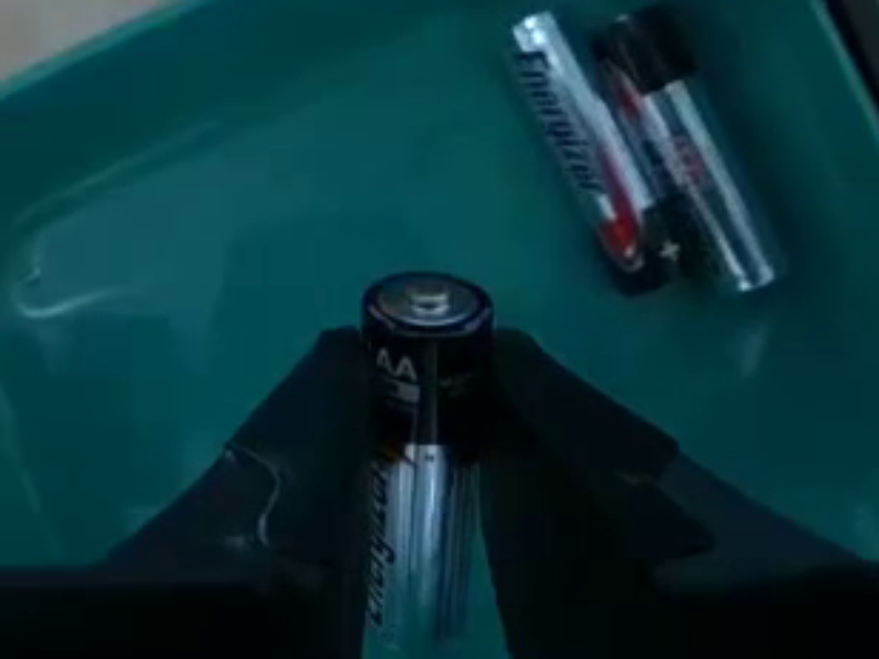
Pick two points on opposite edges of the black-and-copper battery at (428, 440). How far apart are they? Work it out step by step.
Real size ~ 3.9 cm
Endpoints: (428, 275), (428, 643)
Size in pixels = 643 - 275 = 368 px
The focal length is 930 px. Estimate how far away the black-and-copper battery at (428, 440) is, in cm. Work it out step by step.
Depth = focal length * real size / size in pixels = 930 * 3.9 / 368 = 9.9 cm
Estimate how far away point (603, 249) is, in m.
0.155
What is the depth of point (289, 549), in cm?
5.8
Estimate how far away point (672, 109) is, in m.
0.149
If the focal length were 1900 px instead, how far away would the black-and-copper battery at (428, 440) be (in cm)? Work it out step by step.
Depth = focal length * real size / size in pixels = 1900 * 3.9 / 368 = 20.1 cm
